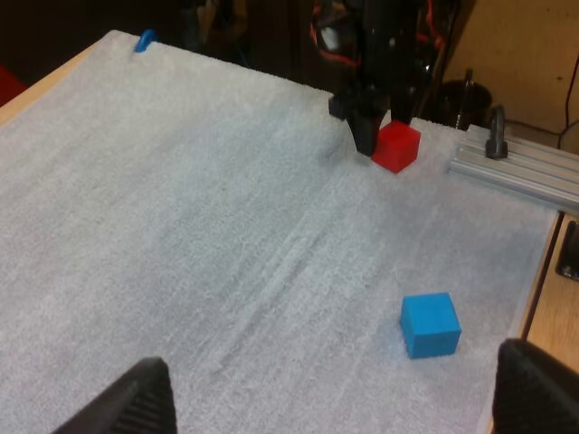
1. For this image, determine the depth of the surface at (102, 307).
0.465 m
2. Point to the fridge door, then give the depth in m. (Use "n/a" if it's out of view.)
n/a
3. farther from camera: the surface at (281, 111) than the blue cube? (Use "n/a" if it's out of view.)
Yes
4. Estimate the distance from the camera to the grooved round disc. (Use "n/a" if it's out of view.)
n/a
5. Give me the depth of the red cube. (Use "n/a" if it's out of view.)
0.551 m
